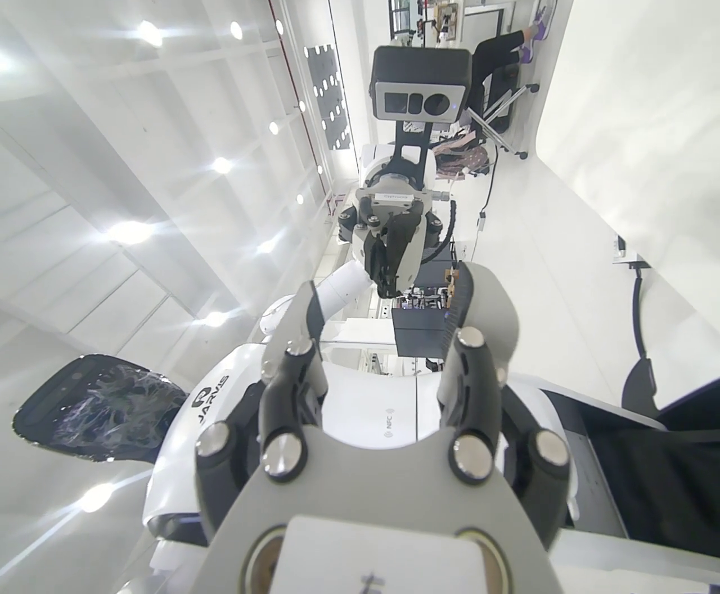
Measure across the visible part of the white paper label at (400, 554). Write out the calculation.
Physical size ~ 3.6 cm
Opposite edges: (280, 554), (481, 554)
Apparent size = 481 - 280 = 201 px
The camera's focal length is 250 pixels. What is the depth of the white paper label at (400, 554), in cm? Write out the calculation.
Depth = focal length * physical size / apparent size = 250 * 3.6 / 201 = 4.5 cm
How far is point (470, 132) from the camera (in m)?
2.265
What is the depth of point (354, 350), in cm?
700.5
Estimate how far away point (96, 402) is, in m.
0.447
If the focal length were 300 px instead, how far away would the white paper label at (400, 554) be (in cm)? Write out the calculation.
Depth = focal length * physical size / apparent size = 300 * 3.6 / 201 = 5.4 cm
